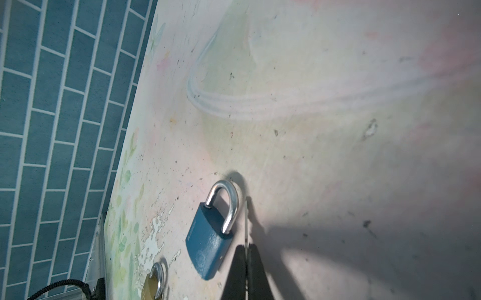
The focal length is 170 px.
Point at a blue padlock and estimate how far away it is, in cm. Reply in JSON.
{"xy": [209, 236], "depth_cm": 11.5}
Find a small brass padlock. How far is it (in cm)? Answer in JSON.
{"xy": [154, 284], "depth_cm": 18.6}
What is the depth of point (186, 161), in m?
0.183
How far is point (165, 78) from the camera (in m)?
0.273
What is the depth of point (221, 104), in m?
0.150
